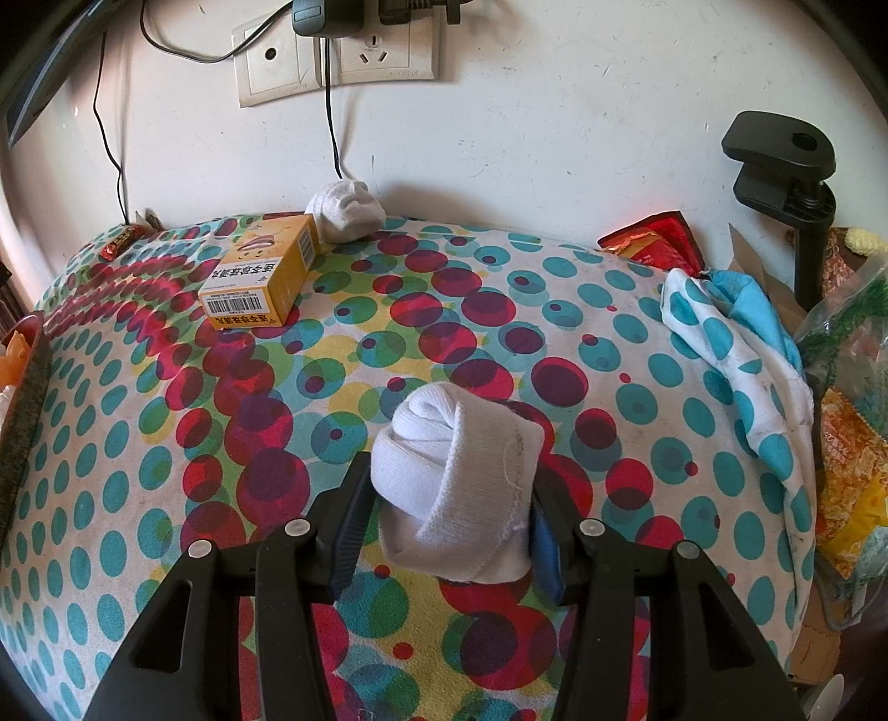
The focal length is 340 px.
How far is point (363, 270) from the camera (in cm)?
20.9
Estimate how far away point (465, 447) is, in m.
0.085
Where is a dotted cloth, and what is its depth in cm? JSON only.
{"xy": [167, 444], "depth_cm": 12.8}
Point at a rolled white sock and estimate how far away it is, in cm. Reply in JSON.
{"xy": [455, 472], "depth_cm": 8.2}
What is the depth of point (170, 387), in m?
0.149
